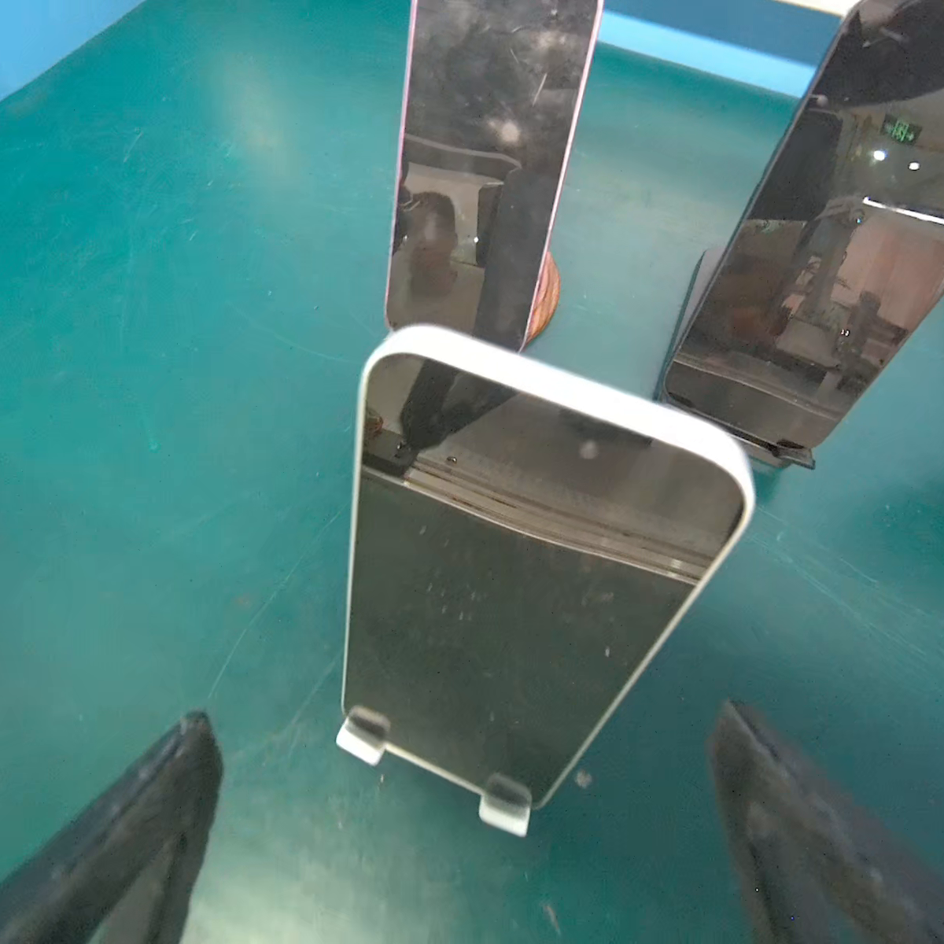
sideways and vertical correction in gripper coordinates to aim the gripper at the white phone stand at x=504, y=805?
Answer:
right: 0.7 in, then down: 3.5 in
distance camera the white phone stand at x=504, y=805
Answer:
roughly 7.0 in
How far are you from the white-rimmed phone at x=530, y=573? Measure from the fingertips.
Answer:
roughly 1.7 in
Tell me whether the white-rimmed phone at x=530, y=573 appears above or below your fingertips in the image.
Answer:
above
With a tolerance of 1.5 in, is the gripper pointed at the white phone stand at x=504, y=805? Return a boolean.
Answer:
false
